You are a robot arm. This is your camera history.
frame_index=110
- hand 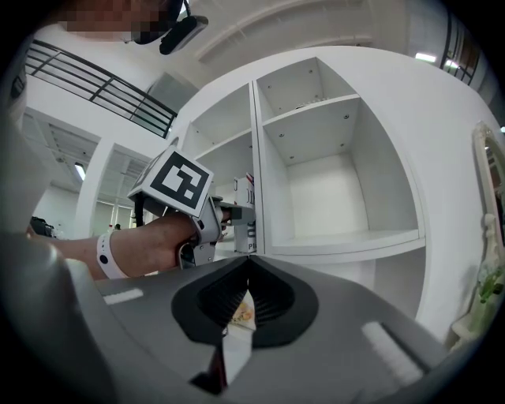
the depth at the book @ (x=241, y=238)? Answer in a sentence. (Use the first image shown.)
The depth of the book @ (x=241, y=238) is 8.9 in.
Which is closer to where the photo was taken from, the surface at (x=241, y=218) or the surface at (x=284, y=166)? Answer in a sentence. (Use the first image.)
Looking at the surface at (x=241, y=218) and the surface at (x=284, y=166), what sits nearer the lens is the surface at (x=241, y=218).
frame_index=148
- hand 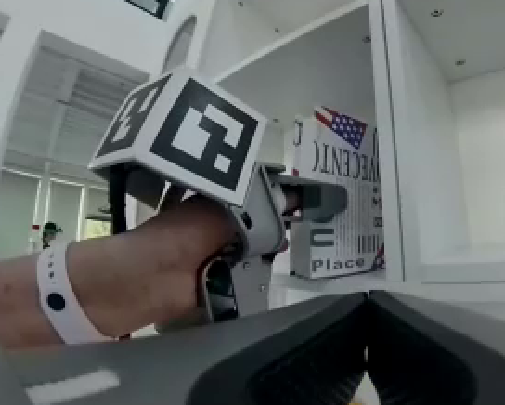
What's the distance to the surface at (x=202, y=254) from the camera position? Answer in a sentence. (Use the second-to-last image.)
Along the camera's viewing axis, the surface at (x=202, y=254) is 5.6 in out.
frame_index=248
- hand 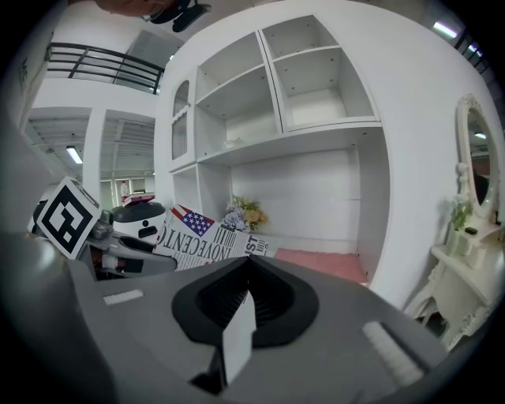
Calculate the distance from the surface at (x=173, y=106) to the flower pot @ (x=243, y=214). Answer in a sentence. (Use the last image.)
The surface at (x=173, y=106) and the flower pot @ (x=243, y=214) are 32.4 in apart.
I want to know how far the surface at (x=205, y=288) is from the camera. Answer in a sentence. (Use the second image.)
The picture puts the surface at (x=205, y=288) at a depth of 7.3 in.
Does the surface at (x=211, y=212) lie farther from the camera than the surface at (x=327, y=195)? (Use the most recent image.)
Yes.
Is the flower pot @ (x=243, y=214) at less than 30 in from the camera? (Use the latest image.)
Yes.
